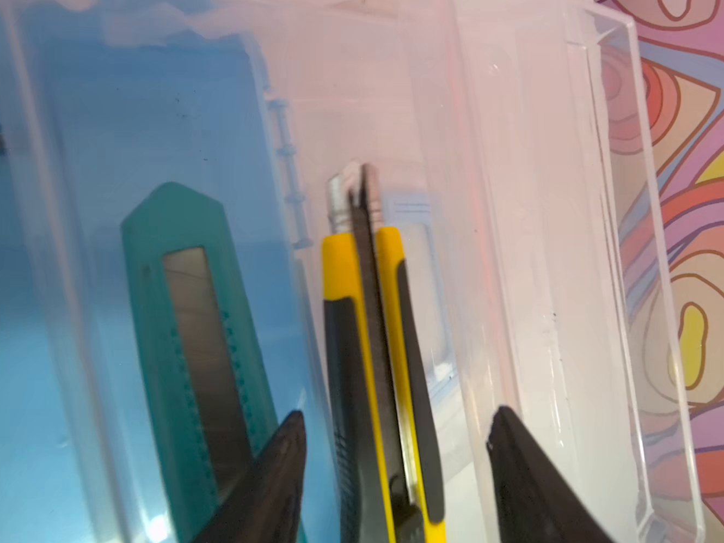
In an image editor, if I drag the teal utility knife at pixel (193, 300) horizontally until it overlaps the gripper, which direction, left or right, do I drag? -> Right
Would pulling the yellow-black utility knife at pixel (380, 327) toward the teal utility knife at pixel (193, 300) mean dragging it to the right in the image? -> No
